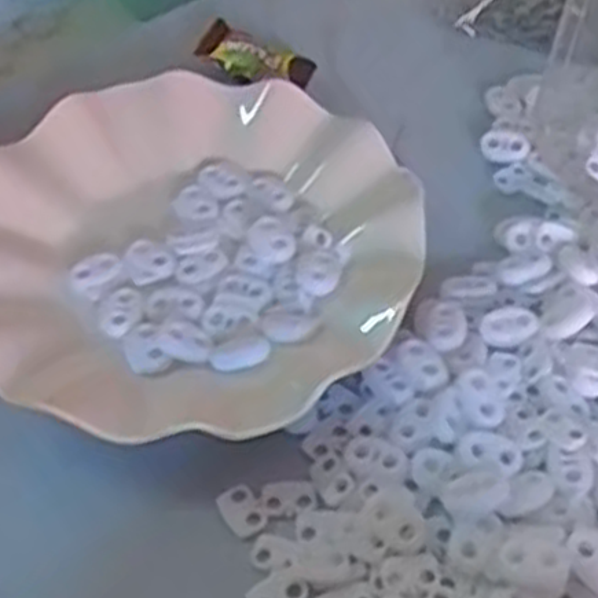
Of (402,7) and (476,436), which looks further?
(402,7)

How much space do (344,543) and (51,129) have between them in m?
0.220

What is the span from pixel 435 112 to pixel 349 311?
0.145m

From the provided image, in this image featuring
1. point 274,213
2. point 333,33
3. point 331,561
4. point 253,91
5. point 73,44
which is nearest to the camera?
point 331,561

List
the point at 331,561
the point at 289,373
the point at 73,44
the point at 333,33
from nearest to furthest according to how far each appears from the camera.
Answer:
the point at 331,561 < the point at 289,373 < the point at 333,33 < the point at 73,44

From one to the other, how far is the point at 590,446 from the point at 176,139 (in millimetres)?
220

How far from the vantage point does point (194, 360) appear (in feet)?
1.241

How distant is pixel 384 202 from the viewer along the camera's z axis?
1.371 feet

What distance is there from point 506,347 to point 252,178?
0.130 metres

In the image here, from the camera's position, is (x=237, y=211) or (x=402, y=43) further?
(x=402, y=43)

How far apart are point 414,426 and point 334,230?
0.098m

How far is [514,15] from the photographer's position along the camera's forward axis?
0.507 metres

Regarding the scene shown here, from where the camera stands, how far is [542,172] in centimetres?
44.7

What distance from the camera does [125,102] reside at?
456 mm

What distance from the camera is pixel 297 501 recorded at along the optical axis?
34.8 centimetres

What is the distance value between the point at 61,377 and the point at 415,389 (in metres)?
0.125

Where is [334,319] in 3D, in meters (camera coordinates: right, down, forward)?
(0.013, 0.008, 0.383)

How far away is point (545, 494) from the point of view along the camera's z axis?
34.0 cm

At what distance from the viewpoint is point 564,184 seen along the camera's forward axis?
0.433 meters

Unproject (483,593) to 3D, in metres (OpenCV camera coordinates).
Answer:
(0.057, 0.090, 0.322)

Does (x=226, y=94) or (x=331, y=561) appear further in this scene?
(x=226, y=94)

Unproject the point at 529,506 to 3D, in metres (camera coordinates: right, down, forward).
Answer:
(0.075, 0.067, 0.336)

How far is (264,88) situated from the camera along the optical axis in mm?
456
